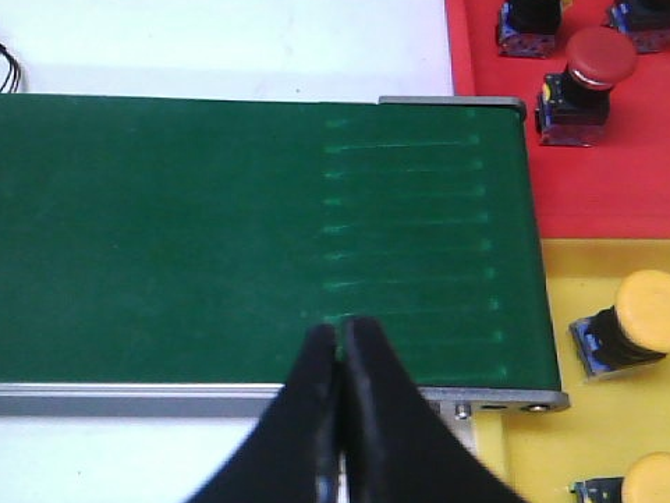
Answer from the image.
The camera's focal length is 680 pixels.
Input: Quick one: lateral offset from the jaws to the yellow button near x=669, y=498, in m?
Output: Around 0.125 metres to the right.
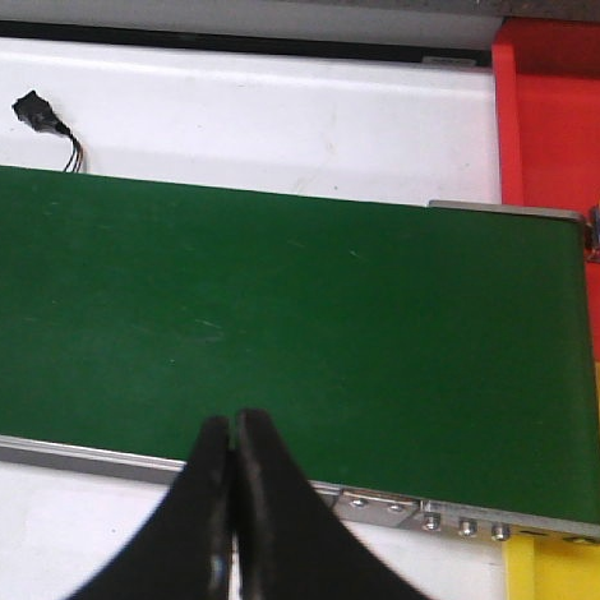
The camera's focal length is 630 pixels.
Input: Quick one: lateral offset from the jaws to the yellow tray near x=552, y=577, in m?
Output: Around 0.154 metres to the right.
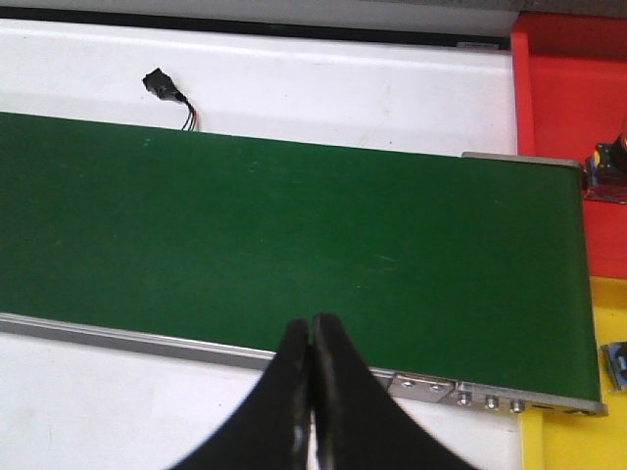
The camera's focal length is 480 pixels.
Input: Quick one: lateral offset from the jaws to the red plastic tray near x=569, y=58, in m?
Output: Around 0.234 metres to the right.
